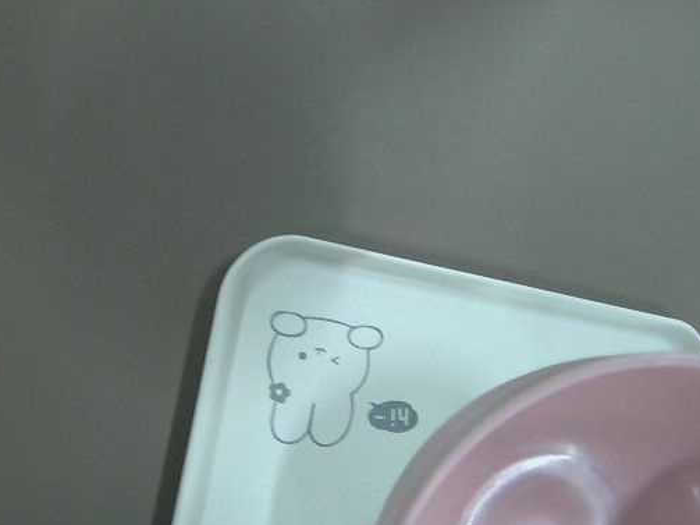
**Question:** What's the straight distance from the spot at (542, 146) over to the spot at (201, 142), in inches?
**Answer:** About 7.6 inches apart.

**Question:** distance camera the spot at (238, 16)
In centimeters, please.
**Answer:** It's roughly 30.7 centimeters from the lens.

